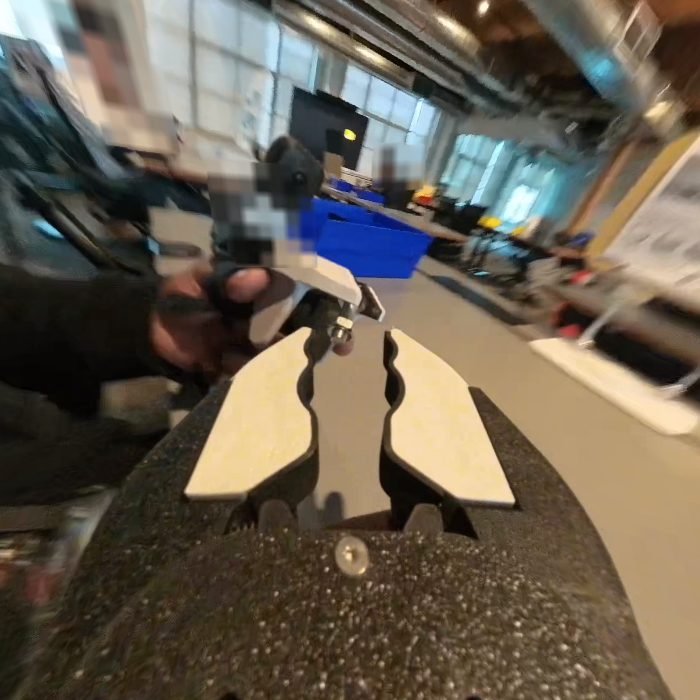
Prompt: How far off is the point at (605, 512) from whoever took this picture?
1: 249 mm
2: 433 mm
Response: 1: 249 mm

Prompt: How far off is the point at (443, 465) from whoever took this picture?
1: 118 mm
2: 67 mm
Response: 2: 67 mm

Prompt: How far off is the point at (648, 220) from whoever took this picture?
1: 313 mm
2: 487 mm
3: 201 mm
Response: 2: 487 mm

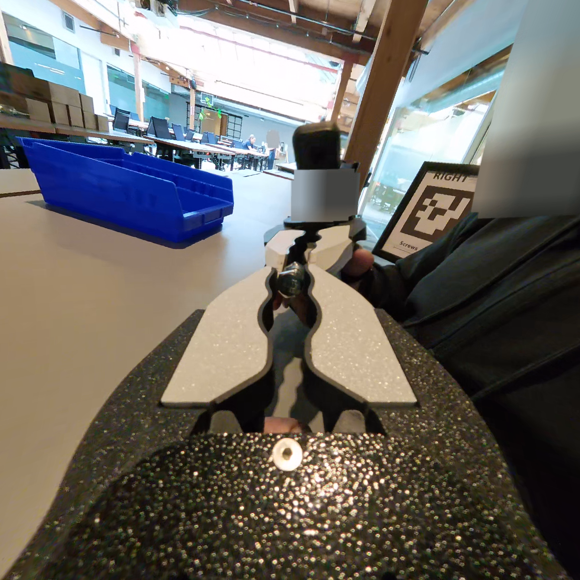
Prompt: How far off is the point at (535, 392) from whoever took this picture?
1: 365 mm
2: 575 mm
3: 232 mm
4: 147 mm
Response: 4: 147 mm

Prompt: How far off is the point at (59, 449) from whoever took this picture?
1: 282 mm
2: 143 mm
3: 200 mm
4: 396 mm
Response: 2: 143 mm

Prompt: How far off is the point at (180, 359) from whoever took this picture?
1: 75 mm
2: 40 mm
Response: 1: 75 mm

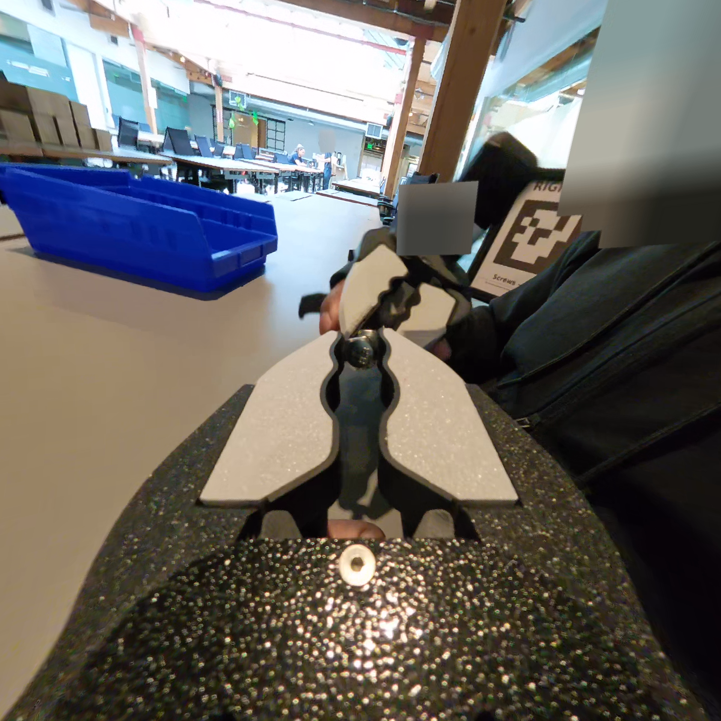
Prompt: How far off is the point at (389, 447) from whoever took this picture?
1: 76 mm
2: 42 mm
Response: 1: 76 mm

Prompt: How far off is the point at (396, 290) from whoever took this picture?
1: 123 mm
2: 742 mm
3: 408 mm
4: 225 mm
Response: 4: 225 mm

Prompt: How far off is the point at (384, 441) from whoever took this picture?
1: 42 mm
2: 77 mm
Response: 2: 77 mm

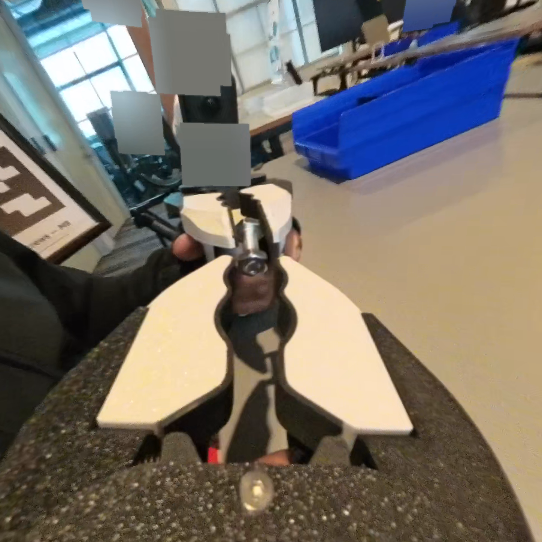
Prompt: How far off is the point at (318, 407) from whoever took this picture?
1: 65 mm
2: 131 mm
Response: 1: 65 mm

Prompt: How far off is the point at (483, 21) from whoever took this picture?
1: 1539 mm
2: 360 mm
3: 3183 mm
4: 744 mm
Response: 3: 3183 mm

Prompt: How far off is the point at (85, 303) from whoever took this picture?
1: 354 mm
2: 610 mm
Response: 1: 354 mm

